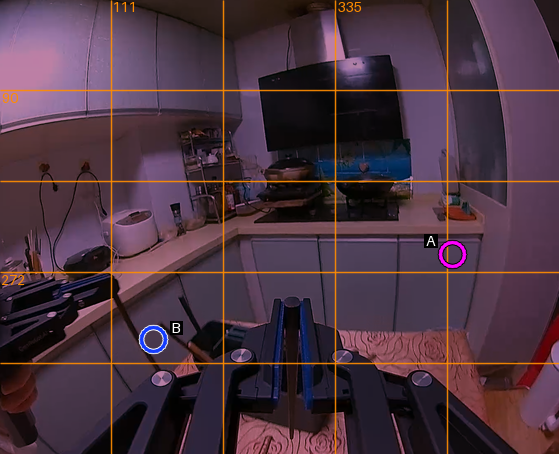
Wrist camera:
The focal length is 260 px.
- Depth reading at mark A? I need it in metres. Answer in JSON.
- {"estimate_m": 0.90}
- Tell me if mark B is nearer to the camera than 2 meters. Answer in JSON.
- {"estimate": true}
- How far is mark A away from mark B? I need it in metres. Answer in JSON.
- {"estimate_m": 1.27}
